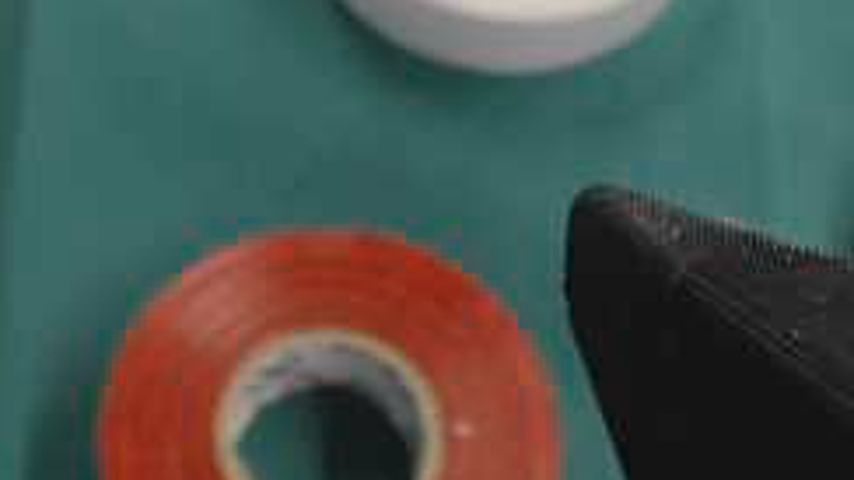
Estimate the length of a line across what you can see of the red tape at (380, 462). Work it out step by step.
True span ~ 7.2 cm
Endpoints: (103, 462), (558, 462)
Apparent span = 558 - 103 = 455 px
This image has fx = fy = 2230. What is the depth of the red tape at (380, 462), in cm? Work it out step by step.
Distance = focal length * true span / apparent span = 2230 * 7.2 / 455 = 35.3 cm
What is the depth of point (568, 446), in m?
0.377
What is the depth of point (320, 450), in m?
0.373
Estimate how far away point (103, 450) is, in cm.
35.4
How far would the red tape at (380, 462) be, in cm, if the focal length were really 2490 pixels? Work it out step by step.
Distance = focal length * true span / apparent span = 2490 * 7.2 / 455 = 39.4 cm
